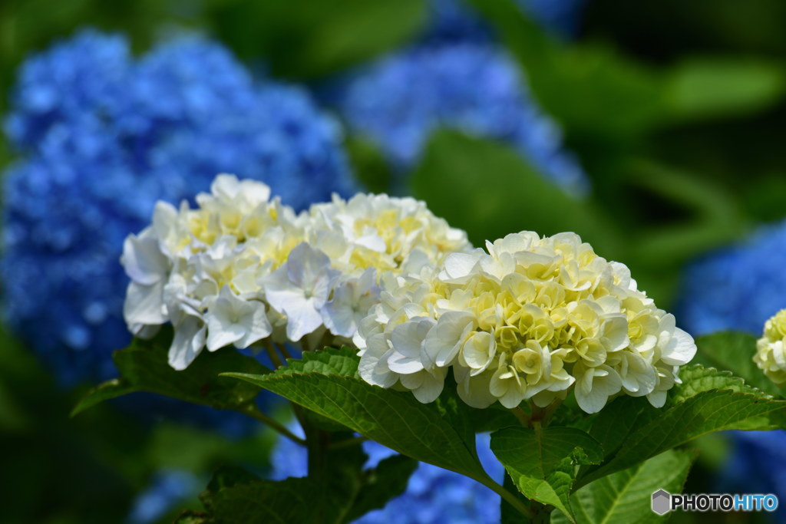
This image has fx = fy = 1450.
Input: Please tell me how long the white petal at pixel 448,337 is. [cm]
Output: It comes to about 2.0 centimeters.
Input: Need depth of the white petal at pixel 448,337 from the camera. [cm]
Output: Around 48.8 centimeters.
